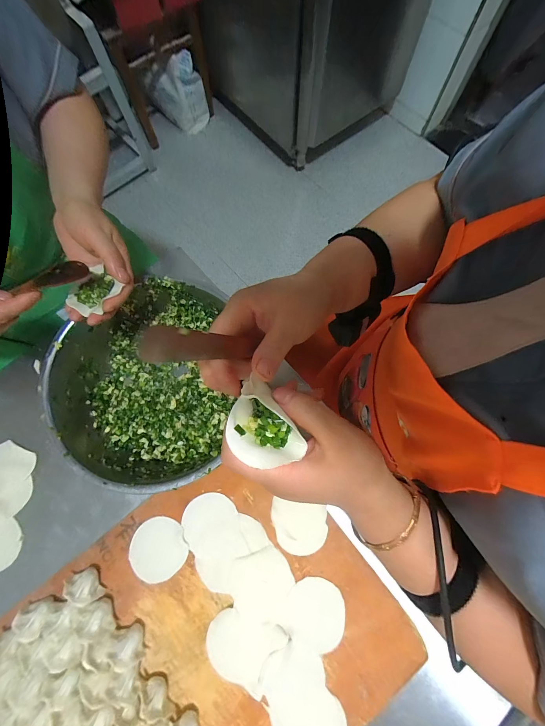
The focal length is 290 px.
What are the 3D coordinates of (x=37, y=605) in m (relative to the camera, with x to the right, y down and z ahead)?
(-0.294, 0.304, 0.364)

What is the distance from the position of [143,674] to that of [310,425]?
0.406 meters

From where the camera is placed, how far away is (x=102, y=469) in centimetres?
36.1

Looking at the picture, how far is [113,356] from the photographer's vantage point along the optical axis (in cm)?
46.1

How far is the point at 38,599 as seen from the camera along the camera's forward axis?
1.221ft

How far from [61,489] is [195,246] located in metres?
1.058

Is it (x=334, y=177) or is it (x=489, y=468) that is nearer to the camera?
(x=489, y=468)

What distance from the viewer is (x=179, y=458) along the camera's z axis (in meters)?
0.414

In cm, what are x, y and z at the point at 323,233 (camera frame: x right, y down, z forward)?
(21.7, -55.3, 123.7)

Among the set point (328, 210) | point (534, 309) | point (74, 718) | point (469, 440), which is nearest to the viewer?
point (534, 309)

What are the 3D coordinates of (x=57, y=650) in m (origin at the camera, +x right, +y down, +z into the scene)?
(-0.249, 0.334, 0.337)

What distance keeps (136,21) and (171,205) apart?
0.597 metres

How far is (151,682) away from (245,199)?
63.73 inches

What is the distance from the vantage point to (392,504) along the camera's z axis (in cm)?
21.3

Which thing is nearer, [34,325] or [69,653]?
[69,653]

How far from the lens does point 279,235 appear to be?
1.242 metres

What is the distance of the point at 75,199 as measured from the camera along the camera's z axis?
12.47 inches

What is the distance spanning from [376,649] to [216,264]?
118.1cm

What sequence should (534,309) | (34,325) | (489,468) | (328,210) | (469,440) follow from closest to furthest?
(534,309), (489,468), (469,440), (34,325), (328,210)

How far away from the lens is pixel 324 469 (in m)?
0.192

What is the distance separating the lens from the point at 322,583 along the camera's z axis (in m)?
0.374

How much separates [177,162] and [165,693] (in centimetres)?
175.6

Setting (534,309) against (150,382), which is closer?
(534,309)
